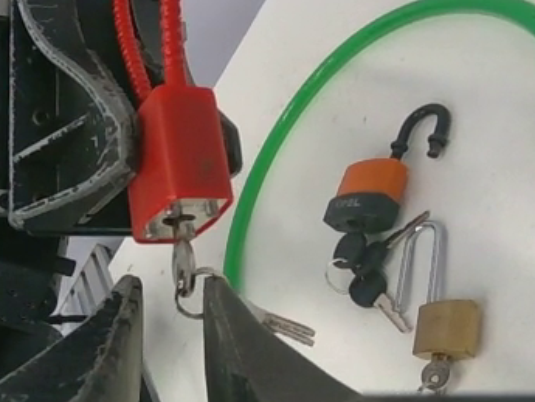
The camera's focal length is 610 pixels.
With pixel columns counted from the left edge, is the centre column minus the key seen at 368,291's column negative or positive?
negative
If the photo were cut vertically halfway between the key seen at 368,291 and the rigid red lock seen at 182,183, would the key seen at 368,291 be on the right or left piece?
right
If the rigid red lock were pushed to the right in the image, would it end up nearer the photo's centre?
yes
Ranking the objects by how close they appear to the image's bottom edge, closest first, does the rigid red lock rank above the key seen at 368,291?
no
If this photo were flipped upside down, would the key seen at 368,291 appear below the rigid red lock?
no
